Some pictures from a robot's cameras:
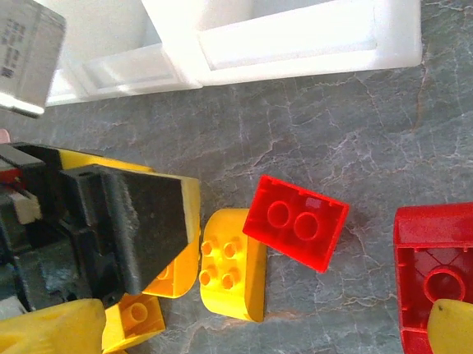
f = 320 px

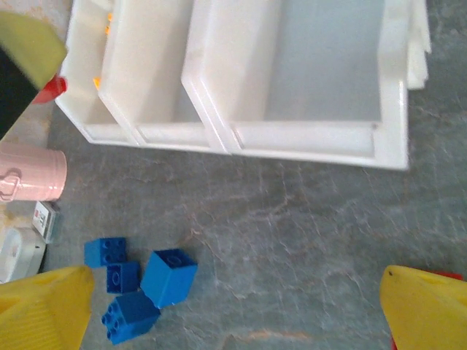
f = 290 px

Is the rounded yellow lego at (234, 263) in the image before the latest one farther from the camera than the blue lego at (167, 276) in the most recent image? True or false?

false

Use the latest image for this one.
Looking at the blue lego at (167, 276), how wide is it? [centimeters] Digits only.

4.4

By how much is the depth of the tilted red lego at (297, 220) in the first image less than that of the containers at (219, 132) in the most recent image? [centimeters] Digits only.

5.6

